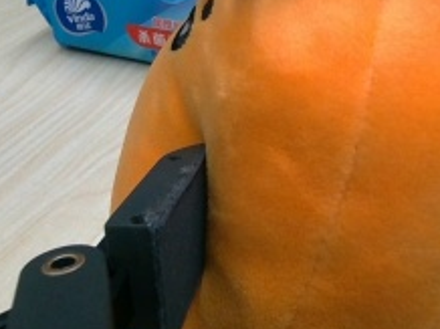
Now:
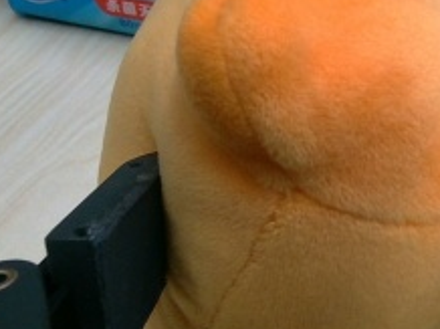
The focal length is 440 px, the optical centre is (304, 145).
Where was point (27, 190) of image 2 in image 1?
[38, 221]
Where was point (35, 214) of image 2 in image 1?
[40, 247]
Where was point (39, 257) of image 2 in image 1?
hidden
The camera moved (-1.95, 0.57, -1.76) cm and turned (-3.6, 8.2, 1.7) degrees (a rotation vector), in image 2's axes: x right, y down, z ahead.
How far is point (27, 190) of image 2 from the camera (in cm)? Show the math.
Same point in image 1: (38, 221)
Lens distortion: small
Corrected for the turn = (38, 221) rotated by (3.6, -8.2, -1.7) degrees = (-51, 209)
Shift in x = -51 - 27 = -78 px
Pixels from centre = -51 - 304 = -355 px
Depth = (focal length × move right - pixels from centre × move ahead) / shift = (440 × (-1.95) - (-355) × (-1.76)) / (-78) = (-858 - 624.8) / (-78) = -1482.8 / (-78) = 19.0 cm
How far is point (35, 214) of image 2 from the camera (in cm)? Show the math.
Same point in image 1: (40, 247)
Lens distortion: small
Corrected for the turn = (40, 247) rotated by (3.6, -8.2, -1.7) degrees = (-47, 237)
Shift in x = -47 - 35 = -82 px
Pixels from centre = -47 - 304 = -351 px
Depth = (focal length × move right - pixels from centre × move ahead) / shift = (440 × (-1.95) - (-351) × (-1.76)) / (-82) = (-858 - 617.76) / (-82) = -1475.76 / (-82) = 18.0 cm
